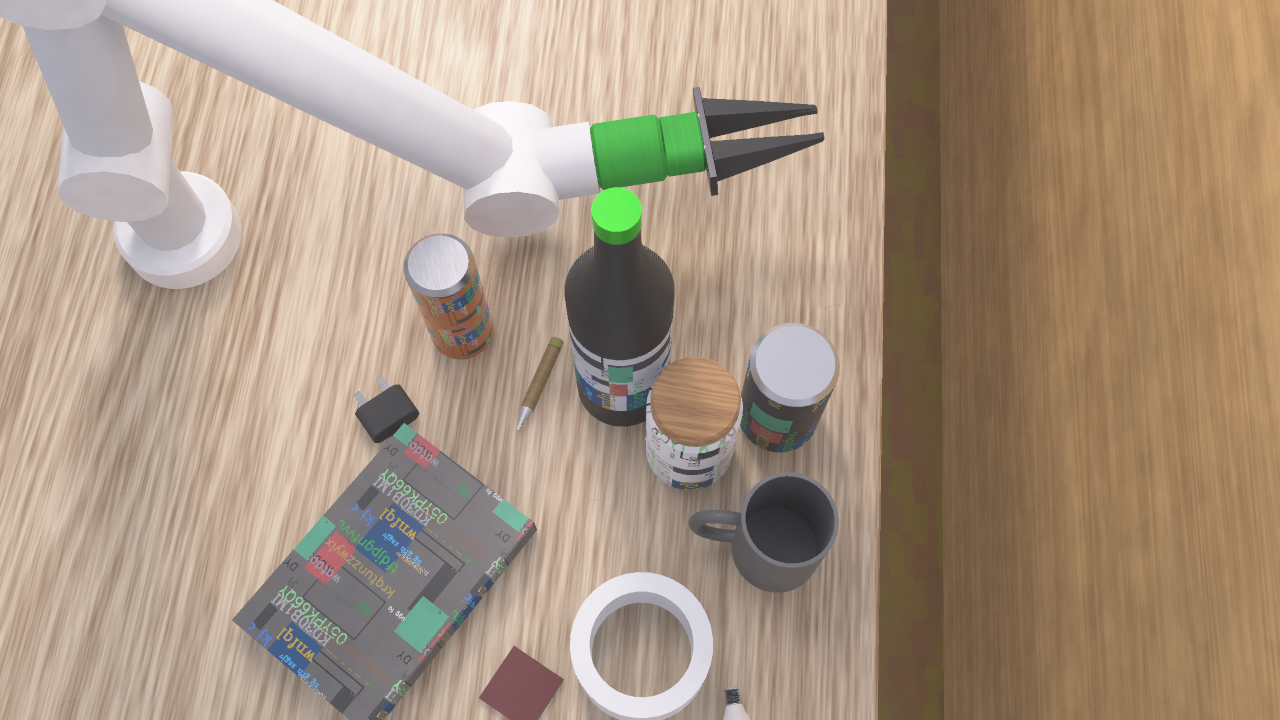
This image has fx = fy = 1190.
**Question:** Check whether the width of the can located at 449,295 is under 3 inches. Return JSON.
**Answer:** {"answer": true}

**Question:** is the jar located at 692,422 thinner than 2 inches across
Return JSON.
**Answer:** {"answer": false}

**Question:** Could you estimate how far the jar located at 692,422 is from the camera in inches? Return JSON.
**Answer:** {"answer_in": 33.3}

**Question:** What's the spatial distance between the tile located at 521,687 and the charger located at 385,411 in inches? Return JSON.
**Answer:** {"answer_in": 9.6}

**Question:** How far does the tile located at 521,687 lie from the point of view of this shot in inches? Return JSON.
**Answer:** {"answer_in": 35.4}

